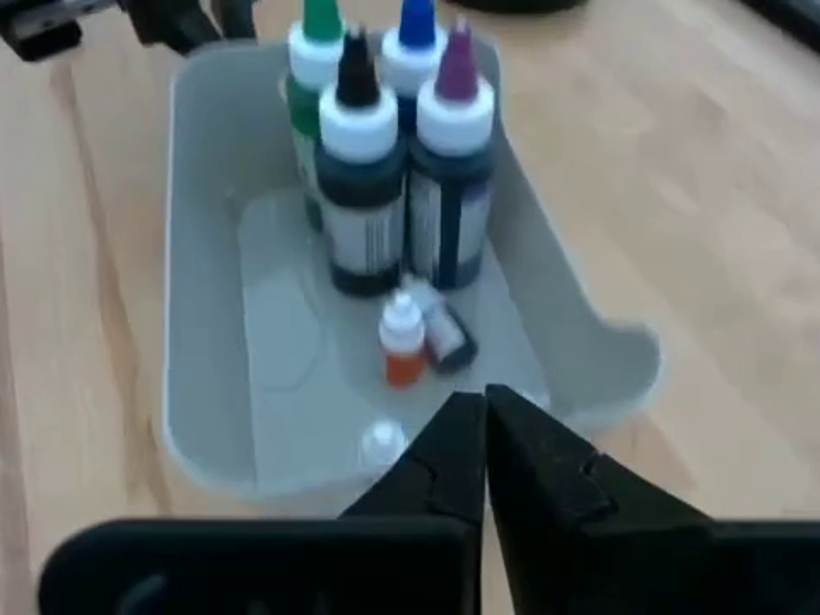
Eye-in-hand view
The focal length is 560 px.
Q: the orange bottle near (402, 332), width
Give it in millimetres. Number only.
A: 16
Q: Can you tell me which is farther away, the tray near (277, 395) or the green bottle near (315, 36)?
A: tray
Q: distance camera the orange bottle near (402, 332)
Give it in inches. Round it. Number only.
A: 8
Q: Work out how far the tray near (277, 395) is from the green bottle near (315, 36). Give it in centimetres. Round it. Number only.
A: 14
